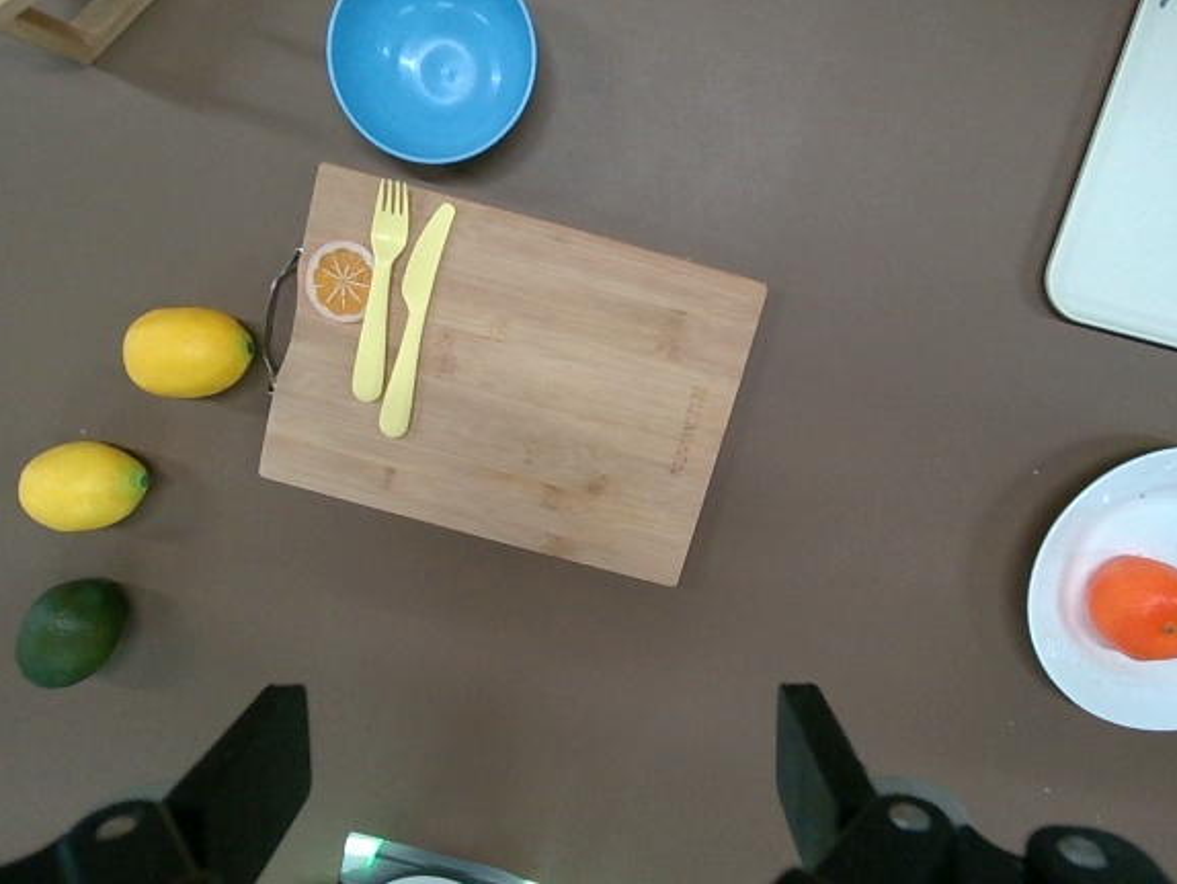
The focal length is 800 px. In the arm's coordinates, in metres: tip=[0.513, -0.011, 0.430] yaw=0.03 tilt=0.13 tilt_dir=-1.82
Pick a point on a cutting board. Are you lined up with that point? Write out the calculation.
Cutting board: pixel (581, 359)
Spot straight below the gripper: (600, 363)
Offset right in the image ≈ -0.014 m
Offset up in the image ≈ 0.003 m
Image right, in the arm's axes = (cos(yaw), sin(yaw)) = (cos(0.03), sin(0.03)) = (1.000, 0.030)
Image up, in the arm's axes = (-sin(yaw), cos(yaw)) = (-0.030, 1.000)
Move = offset right × image right + offset up × image up = -0.014 × (1.000, 0.030) + 0.003 × (-0.030, 1.000) = (-0.014, 0.003) m
Goal = tip + move = (0.513, -0.011) + (-0.014, 0.003) = (0.499, -0.008) m
Distance to move = √((-0.014)² + 0.003²) = 0.014 m
Lined up (within 0.02 m)? 0.014 < 0.02, so yes
